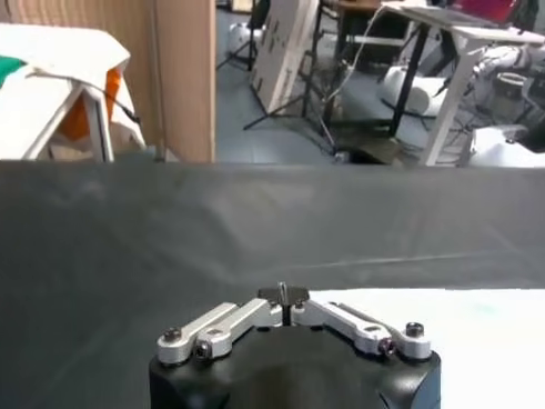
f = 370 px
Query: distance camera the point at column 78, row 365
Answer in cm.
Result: 21.7 centimetres
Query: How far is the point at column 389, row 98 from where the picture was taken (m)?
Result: 2.937 metres
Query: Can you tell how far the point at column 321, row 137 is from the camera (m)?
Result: 2.304 metres
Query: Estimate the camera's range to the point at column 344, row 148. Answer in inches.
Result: 81.2 inches
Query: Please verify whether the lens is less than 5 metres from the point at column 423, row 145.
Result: yes
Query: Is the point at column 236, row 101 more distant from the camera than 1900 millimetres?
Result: yes
